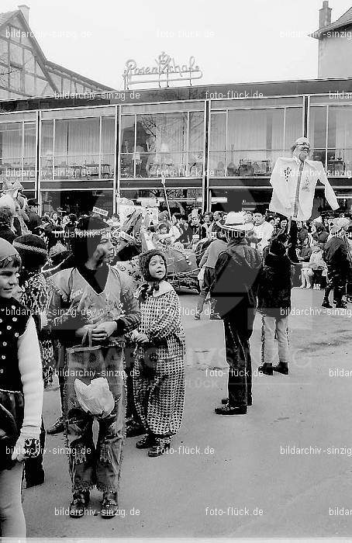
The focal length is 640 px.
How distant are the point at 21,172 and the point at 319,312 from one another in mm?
21703

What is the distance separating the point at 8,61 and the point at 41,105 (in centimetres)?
973

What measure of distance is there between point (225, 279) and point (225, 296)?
20 centimetres

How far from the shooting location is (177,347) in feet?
17.4

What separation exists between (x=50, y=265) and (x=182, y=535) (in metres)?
4.01

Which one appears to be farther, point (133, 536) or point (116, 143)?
point (116, 143)

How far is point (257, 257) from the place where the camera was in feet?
21.6

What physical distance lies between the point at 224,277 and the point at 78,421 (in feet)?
8.98

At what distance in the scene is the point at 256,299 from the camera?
648 centimetres

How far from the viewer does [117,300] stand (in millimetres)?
4316

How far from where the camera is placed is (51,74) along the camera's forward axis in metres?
42.4

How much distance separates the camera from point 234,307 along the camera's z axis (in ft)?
20.5

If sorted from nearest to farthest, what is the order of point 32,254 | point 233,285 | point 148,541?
1. point 148,541
2. point 32,254
3. point 233,285

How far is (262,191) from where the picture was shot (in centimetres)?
2683

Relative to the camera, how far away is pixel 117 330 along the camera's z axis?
4.20m

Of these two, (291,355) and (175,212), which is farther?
(175,212)

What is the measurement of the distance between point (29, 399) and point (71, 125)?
29203mm

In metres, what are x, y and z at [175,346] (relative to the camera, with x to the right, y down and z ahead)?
(0.00, 0.62, 5.29)

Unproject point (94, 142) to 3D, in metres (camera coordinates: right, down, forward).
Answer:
(-3.91, -6.22, 30.88)

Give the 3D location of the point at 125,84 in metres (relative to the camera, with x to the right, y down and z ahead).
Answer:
(-2.37, -8.71, 29.91)

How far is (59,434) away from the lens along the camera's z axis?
5660 millimetres

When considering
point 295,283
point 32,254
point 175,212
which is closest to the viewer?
point 32,254
